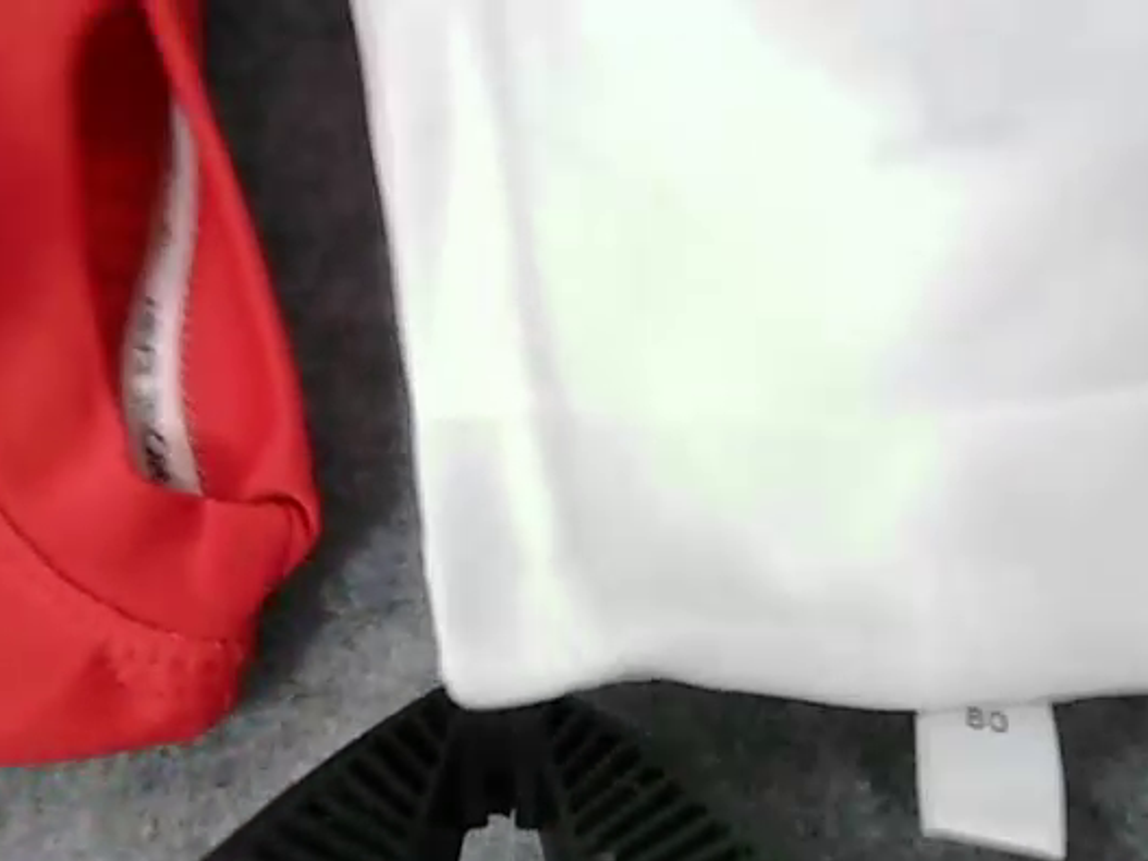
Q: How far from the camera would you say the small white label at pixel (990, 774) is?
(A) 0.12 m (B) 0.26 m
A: A
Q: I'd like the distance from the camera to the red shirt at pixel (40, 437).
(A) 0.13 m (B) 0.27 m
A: A
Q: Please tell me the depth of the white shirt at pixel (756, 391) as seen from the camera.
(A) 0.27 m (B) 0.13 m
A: B
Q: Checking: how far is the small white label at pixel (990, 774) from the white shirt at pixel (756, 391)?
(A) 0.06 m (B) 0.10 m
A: A
